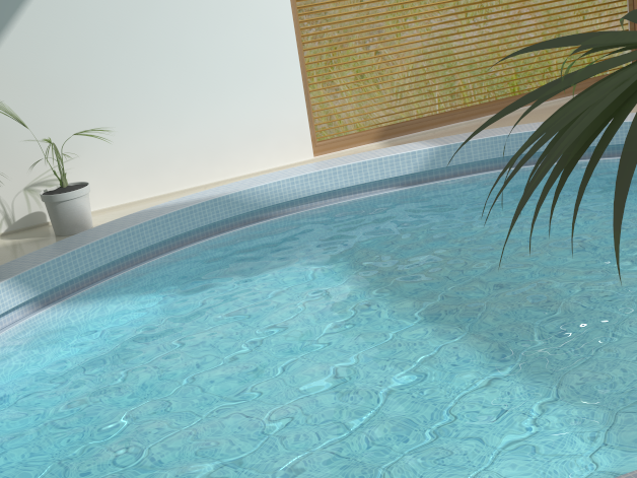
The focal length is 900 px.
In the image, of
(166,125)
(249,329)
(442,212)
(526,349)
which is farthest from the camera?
(166,125)

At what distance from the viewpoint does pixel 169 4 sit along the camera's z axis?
7882mm

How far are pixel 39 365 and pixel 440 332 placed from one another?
2.42 m

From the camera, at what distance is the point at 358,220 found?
7.46m

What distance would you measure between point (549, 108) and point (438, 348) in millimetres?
5401

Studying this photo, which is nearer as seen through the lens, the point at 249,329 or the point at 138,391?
the point at 138,391

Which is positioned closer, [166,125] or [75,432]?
[75,432]

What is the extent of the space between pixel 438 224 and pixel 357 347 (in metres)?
2.24

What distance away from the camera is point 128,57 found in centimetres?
784

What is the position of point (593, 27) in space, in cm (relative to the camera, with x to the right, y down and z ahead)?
(450, -345, 1482)

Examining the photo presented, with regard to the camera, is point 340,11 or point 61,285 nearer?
point 61,285

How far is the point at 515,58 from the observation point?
50.3ft

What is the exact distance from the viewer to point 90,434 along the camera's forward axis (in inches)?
176

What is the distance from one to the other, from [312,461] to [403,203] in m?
4.10

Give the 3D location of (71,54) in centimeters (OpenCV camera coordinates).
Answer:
(-213, -159, 763)

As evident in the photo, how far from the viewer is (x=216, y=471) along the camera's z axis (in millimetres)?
3979

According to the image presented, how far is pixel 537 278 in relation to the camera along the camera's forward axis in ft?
18.5

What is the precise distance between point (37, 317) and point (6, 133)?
6.62 ft

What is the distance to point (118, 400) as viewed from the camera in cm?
481

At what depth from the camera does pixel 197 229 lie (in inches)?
299

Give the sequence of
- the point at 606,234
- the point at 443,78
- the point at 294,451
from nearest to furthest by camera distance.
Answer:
the point at 294,451
the point at 606,234
the point at 443,78

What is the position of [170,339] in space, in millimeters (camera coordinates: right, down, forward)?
(-912, 619, 5539)

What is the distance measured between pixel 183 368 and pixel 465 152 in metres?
4.09
